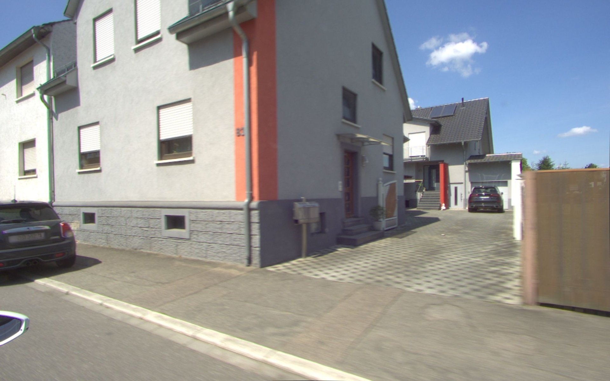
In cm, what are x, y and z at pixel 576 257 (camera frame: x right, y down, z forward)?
(319, 69, 366)

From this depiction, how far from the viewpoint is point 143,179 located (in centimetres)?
802

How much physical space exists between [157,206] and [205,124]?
7.98ft

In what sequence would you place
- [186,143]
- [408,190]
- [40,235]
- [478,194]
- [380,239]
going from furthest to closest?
[408,190]
[478,194]
[380,239]
[186,143]
[40,235]

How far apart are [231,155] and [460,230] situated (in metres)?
8.69

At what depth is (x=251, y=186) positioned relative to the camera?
6.11 meters

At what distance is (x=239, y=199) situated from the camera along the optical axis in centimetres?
632

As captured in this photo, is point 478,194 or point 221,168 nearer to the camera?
point 221,168

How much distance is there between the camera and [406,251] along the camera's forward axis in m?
7.50

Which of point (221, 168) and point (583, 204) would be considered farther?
point (221, 168)

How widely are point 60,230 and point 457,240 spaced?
976cm

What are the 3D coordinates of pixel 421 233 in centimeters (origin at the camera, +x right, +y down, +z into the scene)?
(391, 122, 1054)

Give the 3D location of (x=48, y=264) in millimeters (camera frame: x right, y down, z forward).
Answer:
(-5655, 1449, 6857)

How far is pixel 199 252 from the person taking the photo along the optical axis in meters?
6.91

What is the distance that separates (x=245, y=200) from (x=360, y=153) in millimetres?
4854

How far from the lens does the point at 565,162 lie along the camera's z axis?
4790 centimetres

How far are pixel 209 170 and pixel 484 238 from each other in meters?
8.00

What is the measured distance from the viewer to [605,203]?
353 cm

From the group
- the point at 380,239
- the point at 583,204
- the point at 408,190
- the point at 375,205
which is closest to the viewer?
the point at 583,204

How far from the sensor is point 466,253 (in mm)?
7231

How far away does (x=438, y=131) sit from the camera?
26.8 m

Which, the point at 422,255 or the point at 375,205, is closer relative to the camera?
the point at 422,255

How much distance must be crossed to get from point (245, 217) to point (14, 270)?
5.04m
